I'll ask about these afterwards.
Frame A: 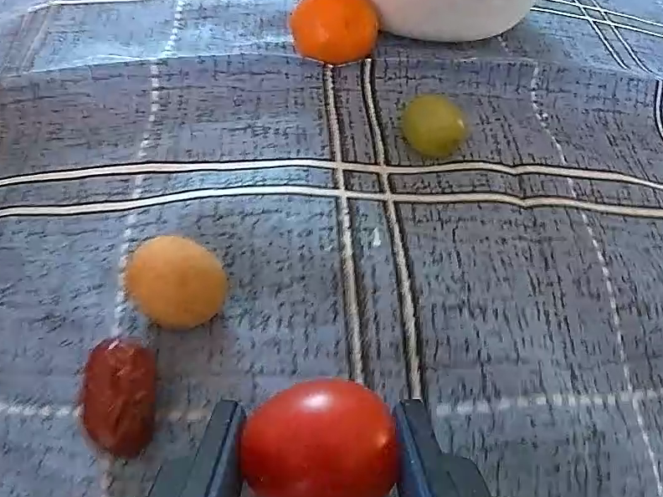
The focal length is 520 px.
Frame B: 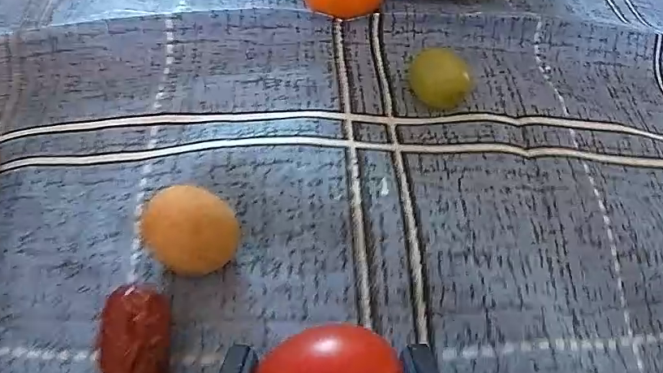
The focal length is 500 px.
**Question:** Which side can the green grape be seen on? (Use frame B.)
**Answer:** Right

